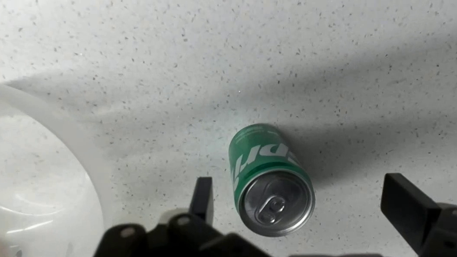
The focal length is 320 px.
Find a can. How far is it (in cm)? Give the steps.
Position in the image: (271, 180)
Edges: (234, 200), (298, 162)
Span in pixels = √((298 - 234)² + (200 - 162)²) = 74 px
Physical span ≈ 5.2 cm
Distance from the camera = focal length · physical span / span in pixels = 320 · 5.2 / 74 = 22.5 cm
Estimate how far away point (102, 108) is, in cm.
28.7
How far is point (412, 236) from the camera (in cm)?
13.4
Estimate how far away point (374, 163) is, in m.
0.330
